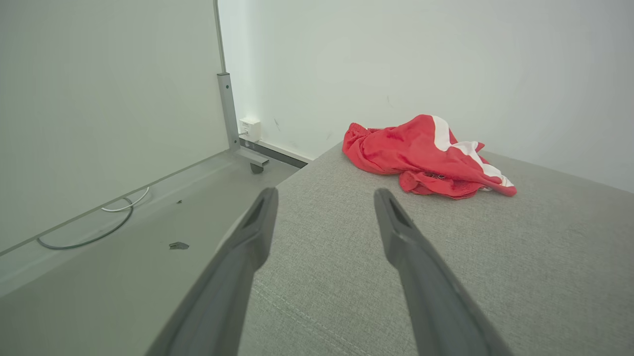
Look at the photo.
The pale panel at (x=99, y=99) — depth? Answer: 591 mm
The spot at (x=282, y=42) — depth? Answer: 833 mm
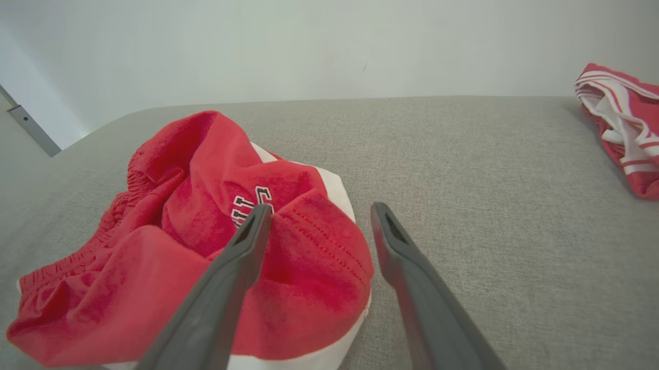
The shorts at (x=205, y=237) — depth? Answer: 162 mm
The spot at (x=382, y=220) — depth? Answer: 99 mm
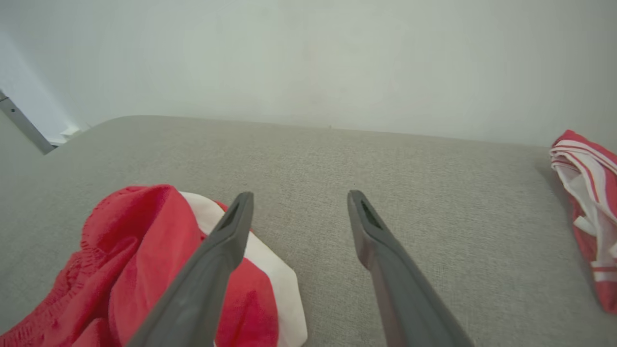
The spot at (x=521, y=167) — depth? Answer: 280 mm
The spot at (x=101, y=21) — depth? Answer: 580 mm
